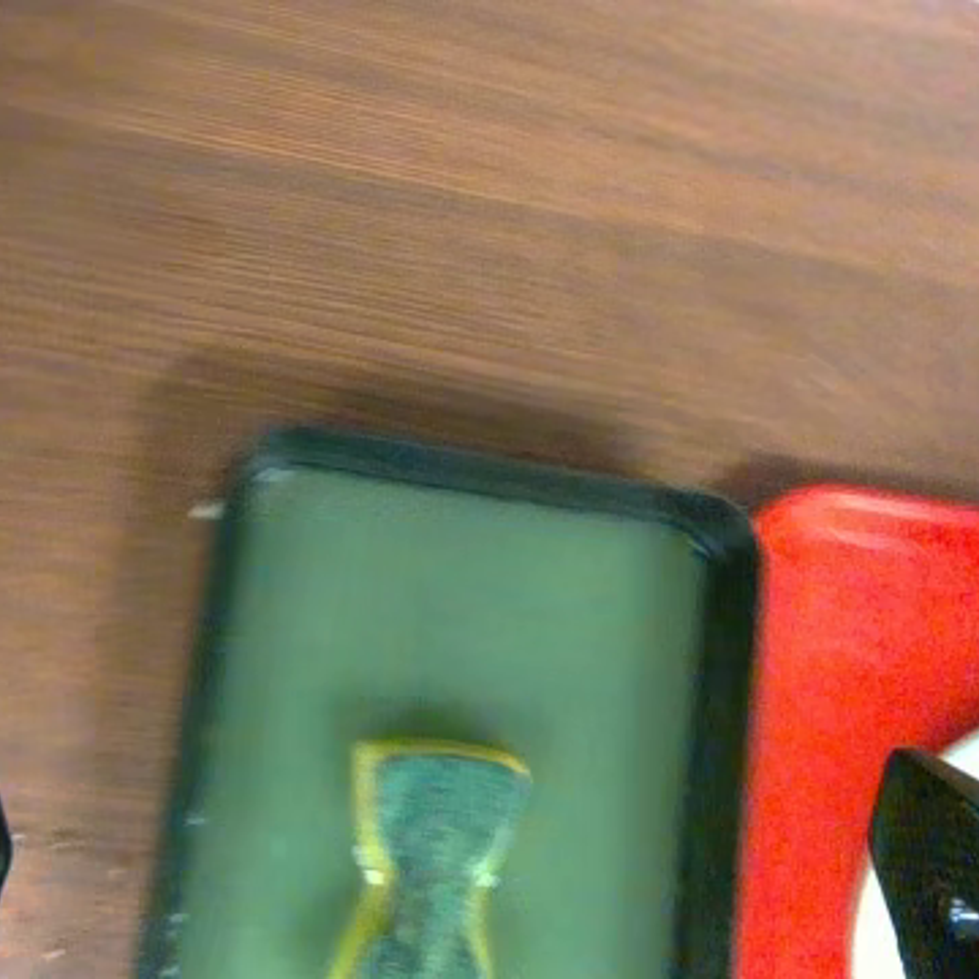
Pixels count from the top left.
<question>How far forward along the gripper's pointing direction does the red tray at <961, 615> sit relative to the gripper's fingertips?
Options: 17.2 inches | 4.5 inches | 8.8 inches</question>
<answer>8.8 inches</answer>
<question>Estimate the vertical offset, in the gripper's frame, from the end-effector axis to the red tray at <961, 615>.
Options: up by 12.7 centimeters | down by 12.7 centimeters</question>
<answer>down by 12.7 centimeters</answer>
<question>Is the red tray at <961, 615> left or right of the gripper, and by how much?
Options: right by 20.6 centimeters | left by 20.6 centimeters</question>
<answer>right by 20.6 centimeters</answer>
